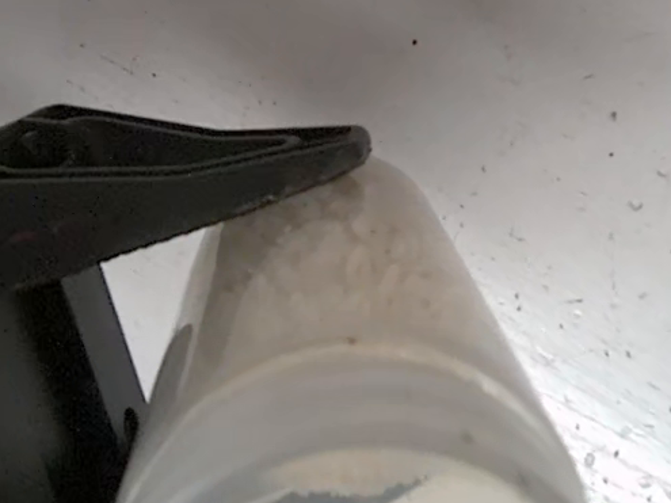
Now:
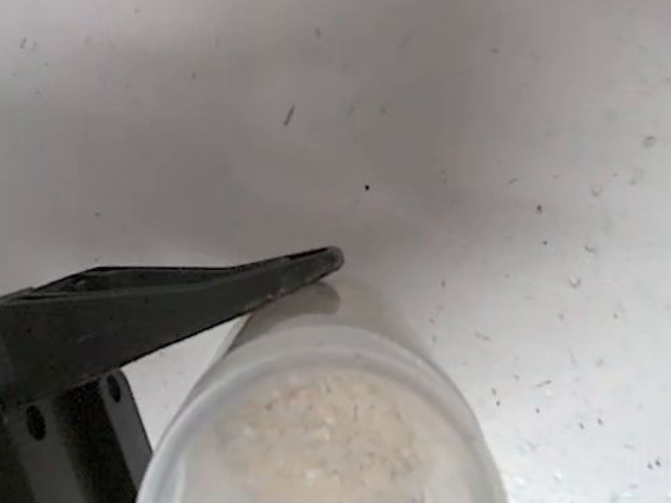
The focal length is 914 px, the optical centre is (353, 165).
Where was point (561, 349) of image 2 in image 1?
[603, 270]
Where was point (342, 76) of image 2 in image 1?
out of view
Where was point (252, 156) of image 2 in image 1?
out of view
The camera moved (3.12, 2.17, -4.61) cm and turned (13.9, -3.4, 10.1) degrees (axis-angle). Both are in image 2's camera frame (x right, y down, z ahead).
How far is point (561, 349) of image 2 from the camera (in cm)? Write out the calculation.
Match in image 1: (603, 270)
Lens distortion: small, but non-square pixels can throw off triangulation
Estimated depth: about 30.1 cm
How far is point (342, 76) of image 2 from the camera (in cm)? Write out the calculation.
Match in image 1: out of view, so can't triangulate
Estimated depth: about 34.6 cm
